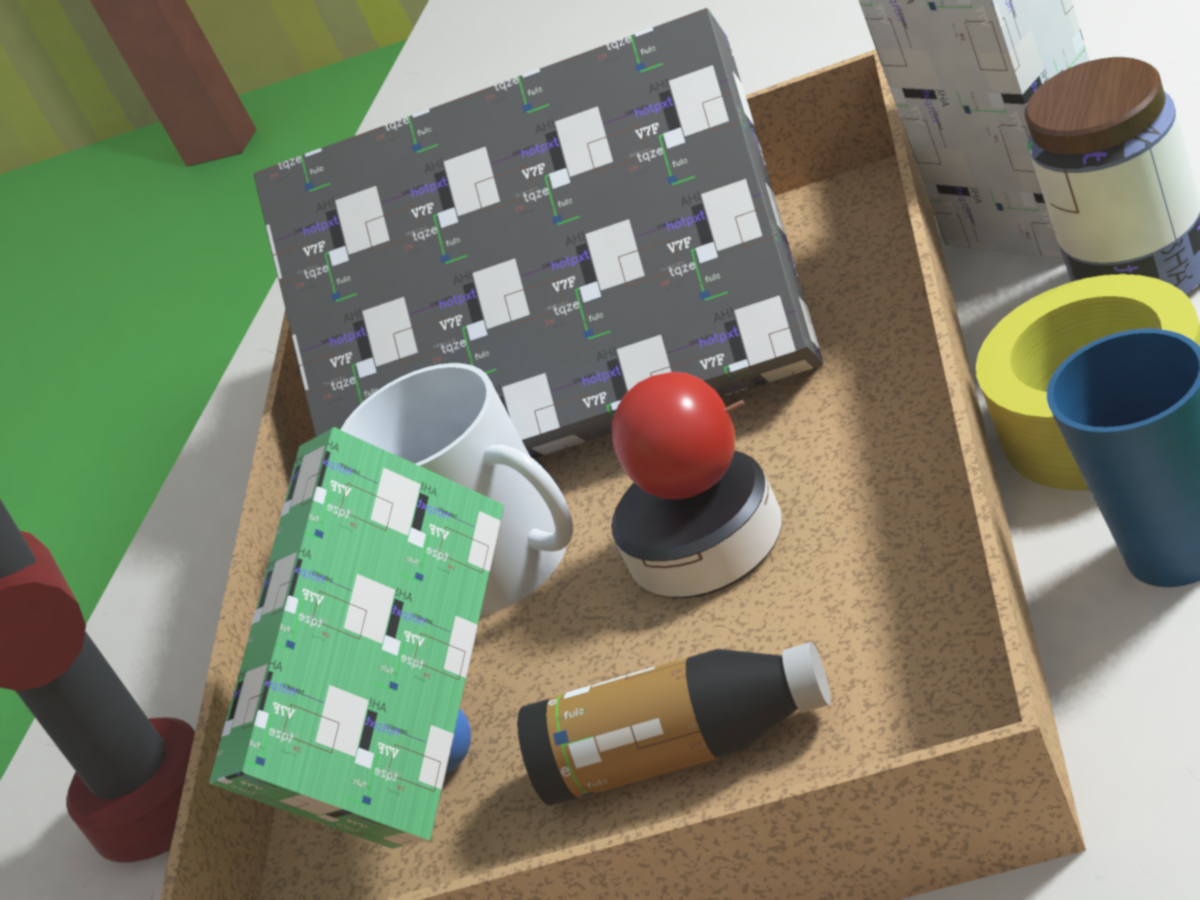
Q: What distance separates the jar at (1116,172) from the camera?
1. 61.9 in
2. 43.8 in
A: 2
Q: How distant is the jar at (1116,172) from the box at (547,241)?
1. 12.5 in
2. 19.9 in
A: 1
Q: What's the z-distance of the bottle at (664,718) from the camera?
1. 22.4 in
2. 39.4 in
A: 2
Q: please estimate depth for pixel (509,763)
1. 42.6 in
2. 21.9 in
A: 1
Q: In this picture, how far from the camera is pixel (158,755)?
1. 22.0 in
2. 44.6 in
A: 2
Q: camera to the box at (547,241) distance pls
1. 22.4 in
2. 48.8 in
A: 2
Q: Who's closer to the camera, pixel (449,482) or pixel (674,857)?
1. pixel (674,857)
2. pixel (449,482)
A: 1
